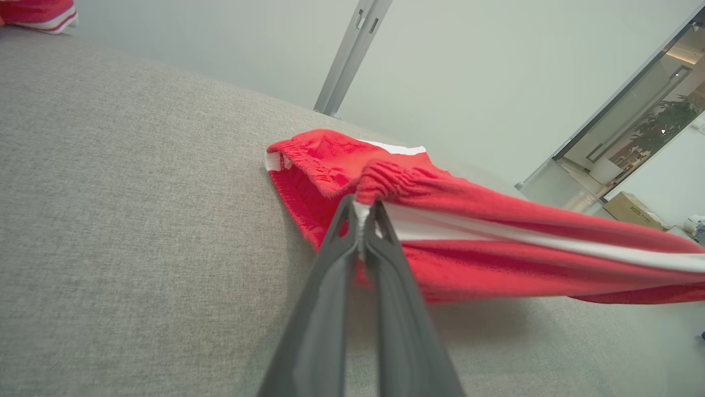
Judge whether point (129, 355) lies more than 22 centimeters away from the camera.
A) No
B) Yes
A

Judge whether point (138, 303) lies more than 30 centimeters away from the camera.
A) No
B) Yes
A

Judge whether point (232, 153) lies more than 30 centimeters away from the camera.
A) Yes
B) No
B

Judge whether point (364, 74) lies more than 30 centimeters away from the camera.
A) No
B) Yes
B

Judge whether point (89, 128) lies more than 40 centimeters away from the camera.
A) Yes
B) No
B

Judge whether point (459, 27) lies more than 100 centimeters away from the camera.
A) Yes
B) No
B

